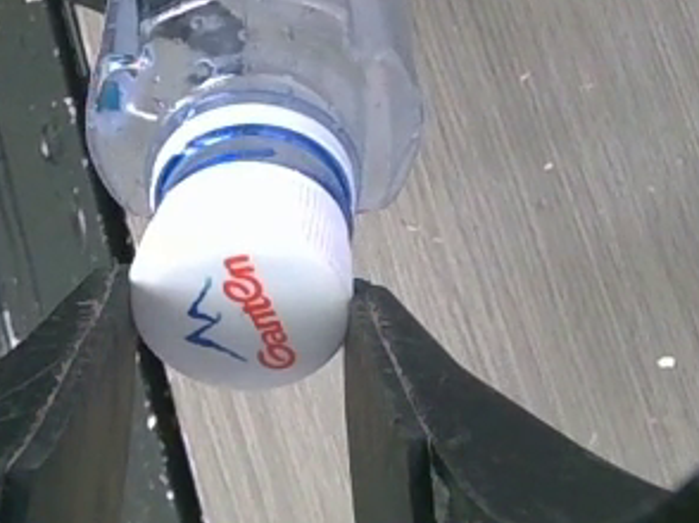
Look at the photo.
right or left: to end up in the horizontal centre of the frame, which way does the white cap located at <243, 250> move?
right
Does the white cap located at <243, 250> have a width above 4 cm?
no
